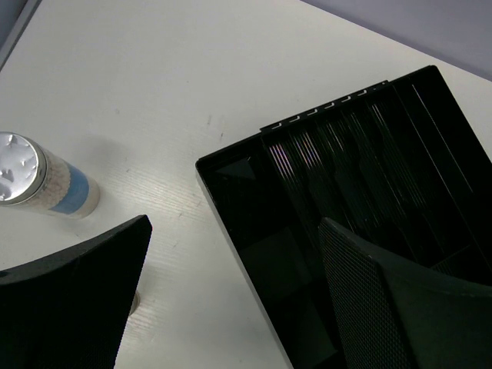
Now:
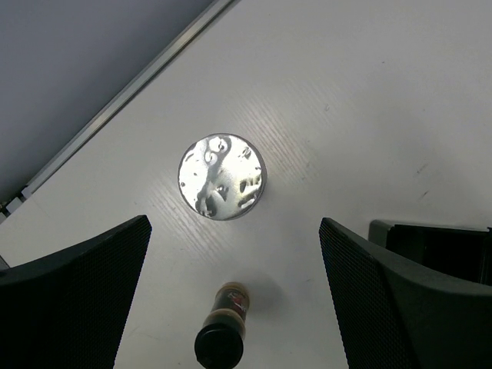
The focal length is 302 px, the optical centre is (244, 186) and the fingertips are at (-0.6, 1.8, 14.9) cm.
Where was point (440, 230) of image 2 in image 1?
[232, 146]
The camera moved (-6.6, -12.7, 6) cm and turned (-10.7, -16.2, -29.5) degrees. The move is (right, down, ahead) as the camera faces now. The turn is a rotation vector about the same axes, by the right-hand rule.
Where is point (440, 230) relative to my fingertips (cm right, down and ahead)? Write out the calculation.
Same point in image 1: (232, 146)
Lens distortion: small
Without the rotation = (232, 146) rotated by (10.7, 16.2, 29.5) degrees = (355, 108)
Parallax in y = 108 - 230 = -122 px
Pixels from centre = 108 - 186 = -78 px
Depth = (focal length * move down - pixels from centre * move ahead) / parallax = (302 * (-12.7) - (-78) * 6) / (-122) = (-3835.4 - (-468)) / (-122) = -3367.4 / (-122) = 27.6 cm
Right of the camera ≈ 18.1 cm
Down from the camera ≈ 4.1 cm
Offset = (right, down, depth) - fingertips = (18.1, 4.1, 27.6) - (-0.6, 1.8, 14.9) = (18.7, 2.3, 12.7) cm
Between the fingers? no
